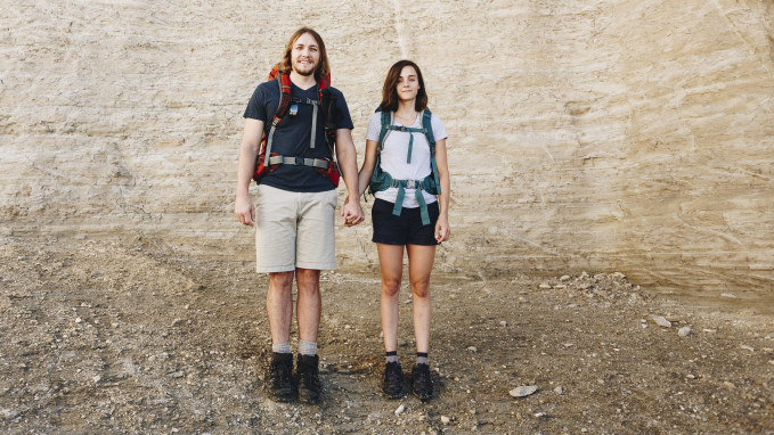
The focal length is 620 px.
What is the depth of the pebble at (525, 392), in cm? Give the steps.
Endpoints: (508, 393), (537, 389)
Real size ≈ 20.5 cm
Size in pixels = √((537 − 508)² + (393 − 389)²) = 29 px
Depth = focal length × real size ÷ size in pixels = 620 × 20.5 ÷ 29 = 438.3 cm
